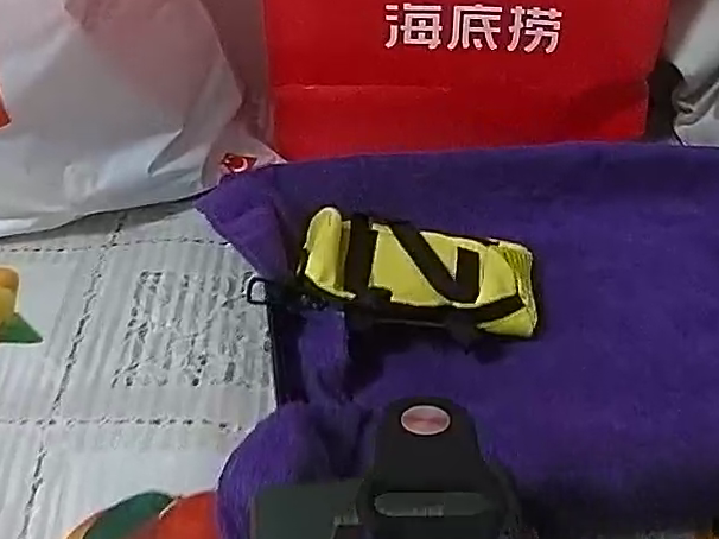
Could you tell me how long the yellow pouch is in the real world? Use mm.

103

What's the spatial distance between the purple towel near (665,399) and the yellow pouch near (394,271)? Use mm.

132

